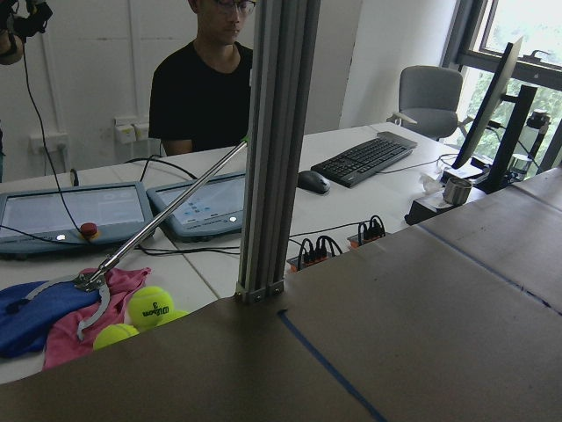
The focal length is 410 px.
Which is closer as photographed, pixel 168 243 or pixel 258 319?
pixel 258 319

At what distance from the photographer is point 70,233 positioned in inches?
28.72

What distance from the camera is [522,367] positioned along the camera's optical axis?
489 mm

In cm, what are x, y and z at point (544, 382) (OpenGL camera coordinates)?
(30.7, -19.8, -47.4)

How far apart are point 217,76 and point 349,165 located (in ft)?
1.53

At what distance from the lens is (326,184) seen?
0.94 meters

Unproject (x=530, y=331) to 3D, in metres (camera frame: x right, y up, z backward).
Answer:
(0.330, -0.156, -0.539)

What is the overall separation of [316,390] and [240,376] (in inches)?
3.23

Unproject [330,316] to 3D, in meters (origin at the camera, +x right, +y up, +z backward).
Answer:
(0.062, -0.131, -0.516)

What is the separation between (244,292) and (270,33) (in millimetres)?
301

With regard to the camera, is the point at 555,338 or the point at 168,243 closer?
the point at 555,338

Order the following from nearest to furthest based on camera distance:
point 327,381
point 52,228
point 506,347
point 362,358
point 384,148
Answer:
1. point 327,381
2. point 362,358
3. point 506,347
4. point 52,228
5. point 384,148

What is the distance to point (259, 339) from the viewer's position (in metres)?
0.47

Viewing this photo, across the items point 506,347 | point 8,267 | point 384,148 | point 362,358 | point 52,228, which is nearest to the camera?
point 362,358

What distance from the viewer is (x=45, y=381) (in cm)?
40.1

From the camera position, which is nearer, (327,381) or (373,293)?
(327,381)

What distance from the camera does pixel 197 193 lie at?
33.91 inches

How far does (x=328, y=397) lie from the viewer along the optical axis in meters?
0.43

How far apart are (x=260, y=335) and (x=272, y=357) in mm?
33

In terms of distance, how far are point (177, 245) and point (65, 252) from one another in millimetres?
189

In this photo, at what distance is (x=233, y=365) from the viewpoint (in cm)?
44.3

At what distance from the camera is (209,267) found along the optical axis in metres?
0.70

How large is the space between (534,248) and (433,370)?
36.6cm
